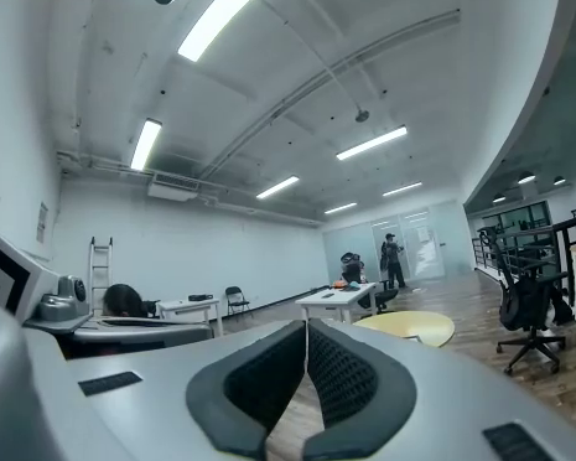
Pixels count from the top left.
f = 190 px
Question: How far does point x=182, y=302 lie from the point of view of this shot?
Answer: 255.2 cm

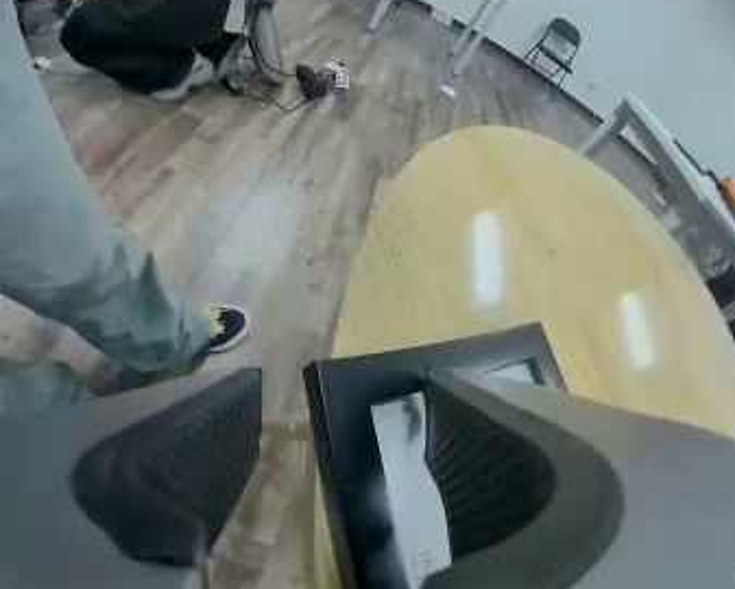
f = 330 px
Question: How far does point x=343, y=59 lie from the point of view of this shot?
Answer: 159.9 cm

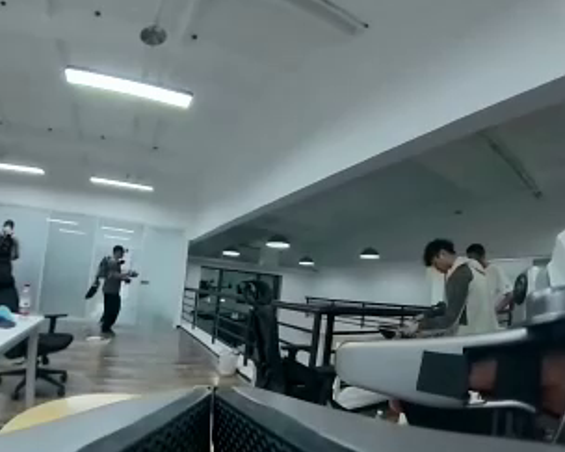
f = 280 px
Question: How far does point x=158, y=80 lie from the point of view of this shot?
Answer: 333.5 cm

